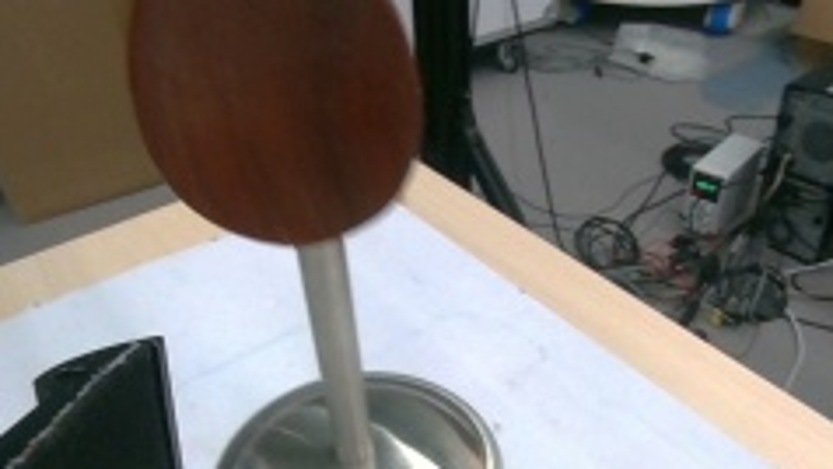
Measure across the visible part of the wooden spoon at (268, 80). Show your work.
Actual size ≈ 9.1 cm
Endpoints: (131, 80), (414, 80)
Apparent size = 414 − 131 = 283 px
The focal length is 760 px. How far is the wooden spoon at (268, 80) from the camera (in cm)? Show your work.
Depth = focal length × actual size / apparent size = 760 × 9.1 / 283 = 24.4 cm
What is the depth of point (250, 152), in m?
0.26
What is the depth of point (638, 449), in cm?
39.9
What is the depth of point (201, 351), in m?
0.47
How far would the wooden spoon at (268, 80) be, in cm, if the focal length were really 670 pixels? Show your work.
Depth = focal length × actual size / apparent size = 670 × 9.1 / 283 = 21.5 cm
